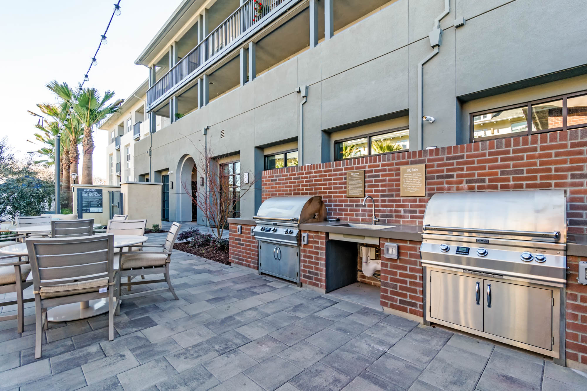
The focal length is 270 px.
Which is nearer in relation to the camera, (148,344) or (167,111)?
(148,344)

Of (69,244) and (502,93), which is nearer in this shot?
(69,244)

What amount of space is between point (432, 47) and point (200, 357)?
19.5ft

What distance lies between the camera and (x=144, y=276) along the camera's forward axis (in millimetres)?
4840

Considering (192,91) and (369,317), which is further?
(192,91)

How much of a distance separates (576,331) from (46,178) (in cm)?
1782

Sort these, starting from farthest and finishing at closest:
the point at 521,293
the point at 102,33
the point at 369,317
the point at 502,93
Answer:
the point at 102,33 → the point at 502,93 → the point at 369,317 → the point at 521,293

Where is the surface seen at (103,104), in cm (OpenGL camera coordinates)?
(-1112, 531, -1603)

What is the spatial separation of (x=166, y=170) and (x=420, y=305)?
50.2ft

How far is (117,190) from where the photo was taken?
470 inches

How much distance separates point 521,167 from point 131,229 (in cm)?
553

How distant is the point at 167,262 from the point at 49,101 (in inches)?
742

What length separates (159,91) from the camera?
603 inches

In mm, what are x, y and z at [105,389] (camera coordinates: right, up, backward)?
(-1318, -1363, -1921)

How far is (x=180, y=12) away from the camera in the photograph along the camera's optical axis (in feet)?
39.8

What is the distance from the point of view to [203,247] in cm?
734

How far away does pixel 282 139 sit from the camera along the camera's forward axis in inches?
320

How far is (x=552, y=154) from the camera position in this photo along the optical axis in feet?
8.65

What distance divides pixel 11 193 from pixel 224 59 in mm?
8047

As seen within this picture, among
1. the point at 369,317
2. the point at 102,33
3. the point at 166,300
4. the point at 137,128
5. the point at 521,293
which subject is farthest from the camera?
the point at 137,128

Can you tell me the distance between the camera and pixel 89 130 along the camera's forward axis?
16.3 meters

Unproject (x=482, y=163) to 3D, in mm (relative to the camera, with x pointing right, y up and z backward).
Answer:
(2109, 362, -3064)

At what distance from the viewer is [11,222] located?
7.84 metres
